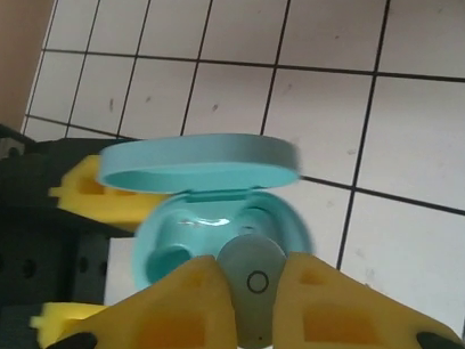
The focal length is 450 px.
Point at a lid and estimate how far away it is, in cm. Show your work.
Location: (194, 162)
Edges: (101, 168), (297, 158)
Span in pixels = √((297 - 101)² + (168 - 158)²) = 196 px
True span ≈ 5.4 cm
Distance = focal length · true span / span in pixels = 450 · 5.4 / 196 = 12.4 cm
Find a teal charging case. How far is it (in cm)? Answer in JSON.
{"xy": [237, 205], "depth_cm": 14.1}
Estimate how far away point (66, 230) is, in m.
0.179
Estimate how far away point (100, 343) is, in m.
0.061
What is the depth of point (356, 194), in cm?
37.6
